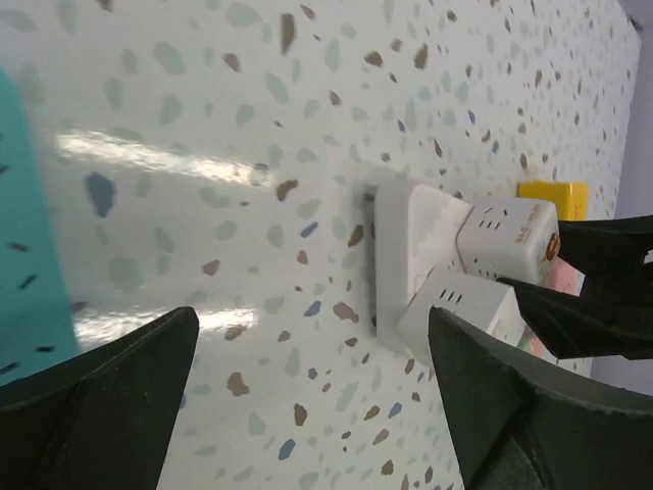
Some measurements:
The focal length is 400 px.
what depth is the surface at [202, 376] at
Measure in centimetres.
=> ~23.7 cm
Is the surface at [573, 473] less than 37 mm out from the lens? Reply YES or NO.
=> NO
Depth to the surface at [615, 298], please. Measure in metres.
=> ~0.300 m
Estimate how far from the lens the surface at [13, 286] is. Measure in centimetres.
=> ~14.5 cm
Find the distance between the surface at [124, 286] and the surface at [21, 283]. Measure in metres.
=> ~0.057 m
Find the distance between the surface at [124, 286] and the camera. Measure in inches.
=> ~8.0 in
